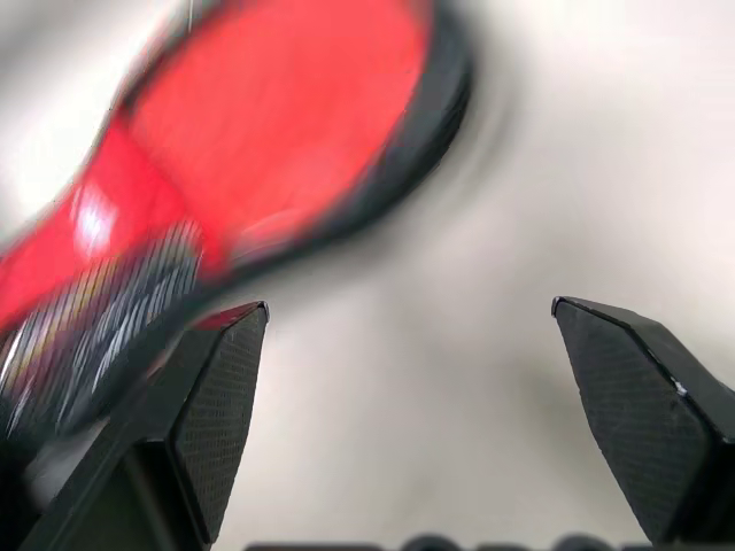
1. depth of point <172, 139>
22.8 cm
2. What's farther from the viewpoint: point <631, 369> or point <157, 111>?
point <157, 111>
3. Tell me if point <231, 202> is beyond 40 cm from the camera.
nope
